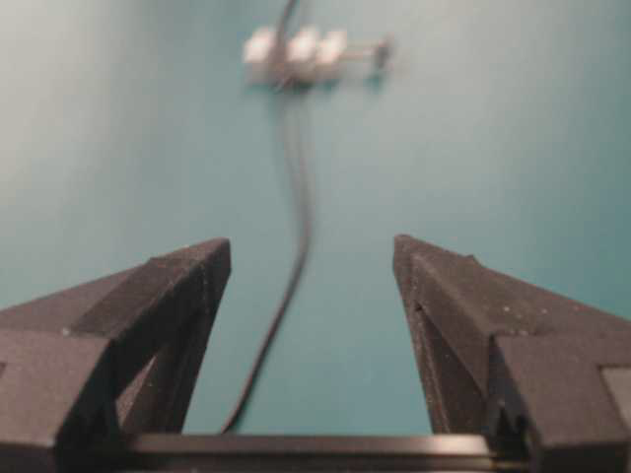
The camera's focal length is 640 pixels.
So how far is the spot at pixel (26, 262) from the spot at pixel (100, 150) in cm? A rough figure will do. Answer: Roughly 10 cm in a straight line.
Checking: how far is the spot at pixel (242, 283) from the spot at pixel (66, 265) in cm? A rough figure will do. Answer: Roughly 10 cm in a straight line.
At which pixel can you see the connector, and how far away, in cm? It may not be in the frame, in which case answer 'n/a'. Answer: (297, 54), 45 cm
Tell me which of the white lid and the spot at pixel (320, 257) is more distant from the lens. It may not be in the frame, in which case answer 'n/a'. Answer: n/a
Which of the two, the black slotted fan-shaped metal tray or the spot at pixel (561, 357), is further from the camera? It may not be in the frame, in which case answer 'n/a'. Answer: n/a
